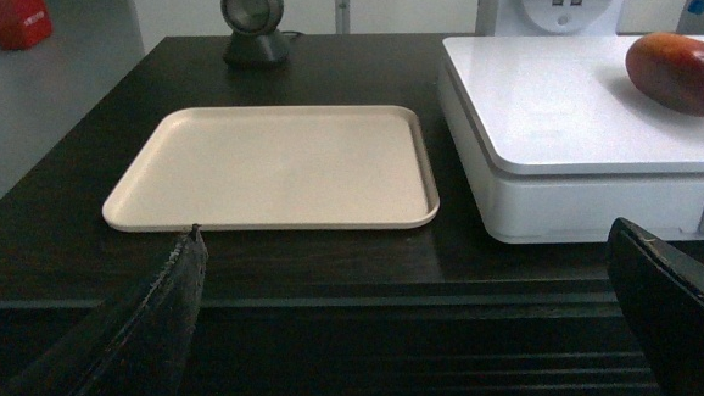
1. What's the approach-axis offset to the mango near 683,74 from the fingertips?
28.2 cm
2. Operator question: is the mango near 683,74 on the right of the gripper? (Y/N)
Y
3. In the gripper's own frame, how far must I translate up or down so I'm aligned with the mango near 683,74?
down by 8.3 cm
